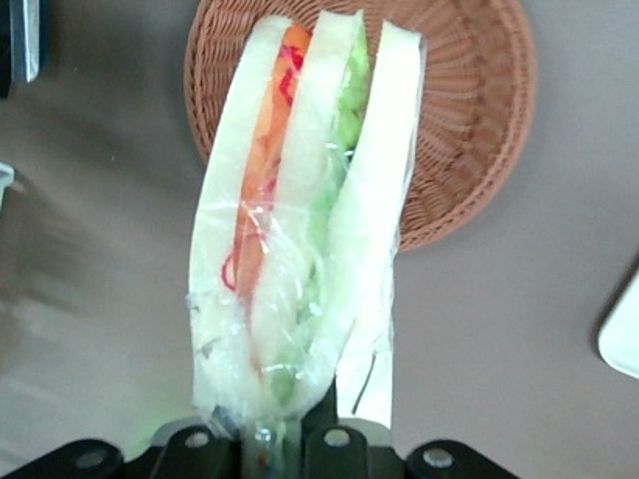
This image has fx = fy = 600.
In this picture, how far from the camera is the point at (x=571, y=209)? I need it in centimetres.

55.6 cm

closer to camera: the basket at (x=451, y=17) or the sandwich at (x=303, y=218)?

the sandwich

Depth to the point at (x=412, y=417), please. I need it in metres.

0.672 m

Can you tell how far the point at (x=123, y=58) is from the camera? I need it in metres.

0.574 m

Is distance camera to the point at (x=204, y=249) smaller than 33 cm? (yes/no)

yes

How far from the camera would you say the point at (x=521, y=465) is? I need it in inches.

26.4 in

